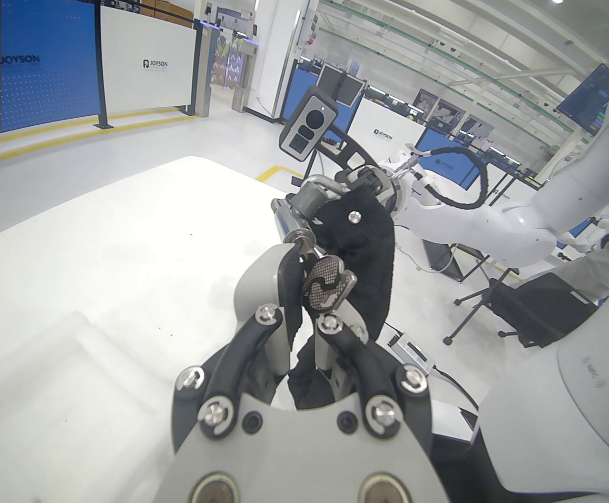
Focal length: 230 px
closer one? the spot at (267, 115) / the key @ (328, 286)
key @ (328, 286)
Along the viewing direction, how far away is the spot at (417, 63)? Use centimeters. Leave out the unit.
412
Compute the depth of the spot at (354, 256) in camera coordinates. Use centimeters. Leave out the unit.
15
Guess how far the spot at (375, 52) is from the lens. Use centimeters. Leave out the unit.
417
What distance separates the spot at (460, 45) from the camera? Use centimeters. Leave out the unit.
369
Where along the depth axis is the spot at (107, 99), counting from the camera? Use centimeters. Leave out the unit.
228
